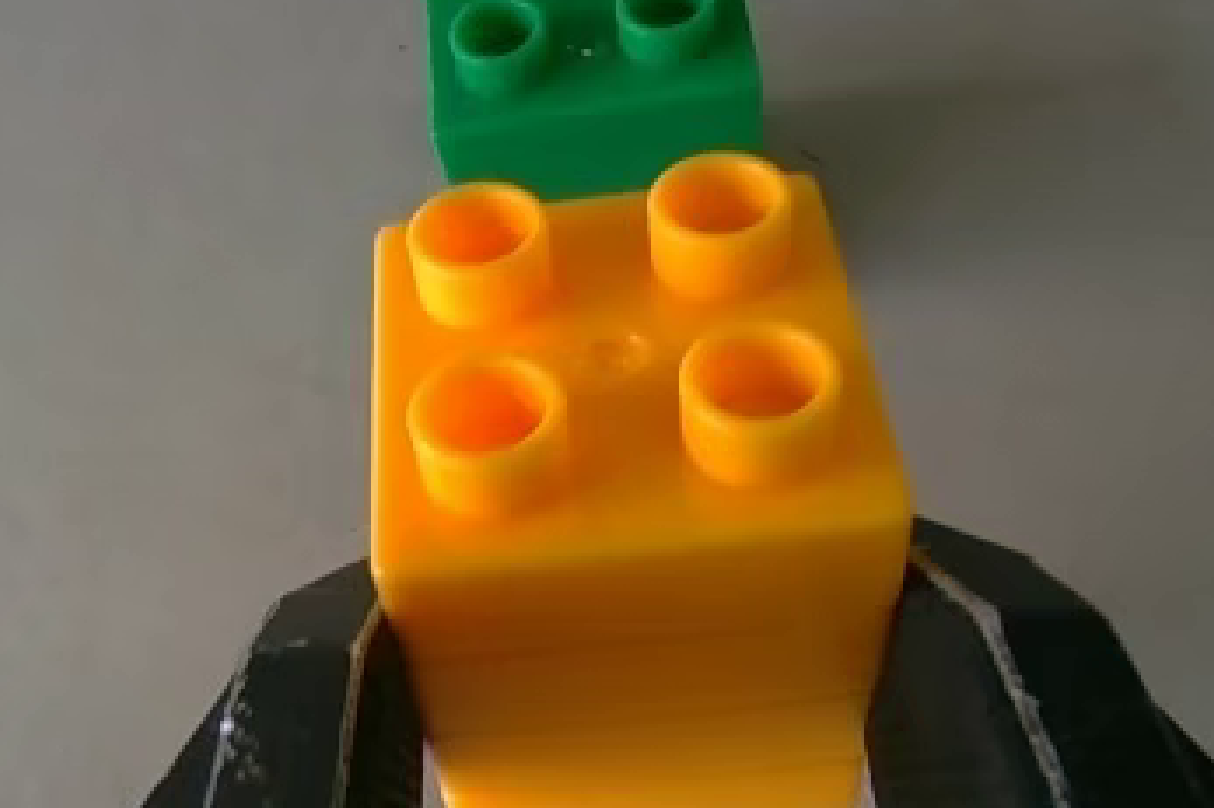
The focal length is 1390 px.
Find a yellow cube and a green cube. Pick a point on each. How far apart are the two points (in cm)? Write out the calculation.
Yellow cube: at (634, 491), depth ≈ 8.5 cm
Green cube: at (589, 19), depth ≈ 13.1 cm
Offset in the image plane ≈ 4.6 cm
Depth offset = 13.1 - 8.5 = 4.6 cm
Straight-line distance = sqrt(offset in the image plane^2 + depth offset^2) = sqrt(4.6^2 + 4.6^2) = 6.5 cm
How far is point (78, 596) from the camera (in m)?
0.155
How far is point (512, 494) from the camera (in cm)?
8.4
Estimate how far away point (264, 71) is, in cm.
18.7
